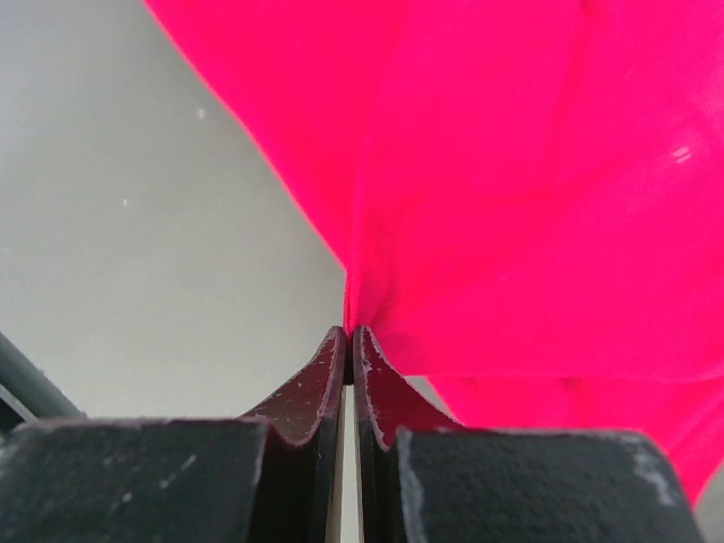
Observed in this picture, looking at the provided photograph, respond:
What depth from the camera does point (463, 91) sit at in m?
0.164

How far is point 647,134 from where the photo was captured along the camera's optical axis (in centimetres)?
16.8

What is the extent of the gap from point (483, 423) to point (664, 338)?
0.085m

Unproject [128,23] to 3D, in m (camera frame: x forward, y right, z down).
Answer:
(0.175, -0.093, -0.101)

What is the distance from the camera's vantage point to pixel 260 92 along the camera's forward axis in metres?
0.174

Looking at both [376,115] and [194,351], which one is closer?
[376,115]

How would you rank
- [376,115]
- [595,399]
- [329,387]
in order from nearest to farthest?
[329,387], [376,115], [595,399]

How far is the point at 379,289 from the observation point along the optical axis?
178 millimetres

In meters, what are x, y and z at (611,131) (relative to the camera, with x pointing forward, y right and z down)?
(0.168, 0.095, -0.055)

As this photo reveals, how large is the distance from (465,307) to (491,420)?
61 mm

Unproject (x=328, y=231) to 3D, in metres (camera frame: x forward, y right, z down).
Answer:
(0.187, -0.014, -0.018)

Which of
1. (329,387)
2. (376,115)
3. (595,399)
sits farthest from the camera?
(595,399)

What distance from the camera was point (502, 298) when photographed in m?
0.181

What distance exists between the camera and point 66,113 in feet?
0.604

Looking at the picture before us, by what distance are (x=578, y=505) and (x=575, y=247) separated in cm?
16.5

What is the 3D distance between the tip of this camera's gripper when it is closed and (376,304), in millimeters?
32

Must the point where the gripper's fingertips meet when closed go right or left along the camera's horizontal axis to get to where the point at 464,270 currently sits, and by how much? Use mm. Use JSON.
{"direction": "right", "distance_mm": 45}

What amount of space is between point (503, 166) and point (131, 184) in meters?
0.156

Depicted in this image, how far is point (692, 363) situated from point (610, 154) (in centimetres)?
9.8

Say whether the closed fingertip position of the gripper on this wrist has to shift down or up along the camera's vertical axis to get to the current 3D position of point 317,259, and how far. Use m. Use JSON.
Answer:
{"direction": "up", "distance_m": 0.027}

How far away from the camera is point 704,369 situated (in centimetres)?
18.8

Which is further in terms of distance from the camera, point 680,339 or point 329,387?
point 680,339

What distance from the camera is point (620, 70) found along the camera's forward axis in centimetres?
16.3

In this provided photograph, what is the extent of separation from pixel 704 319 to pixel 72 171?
276 millimetres

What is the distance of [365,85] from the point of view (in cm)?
17.4

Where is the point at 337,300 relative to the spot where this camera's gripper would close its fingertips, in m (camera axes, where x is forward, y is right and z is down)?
(0.051, -0.007, -0.009)
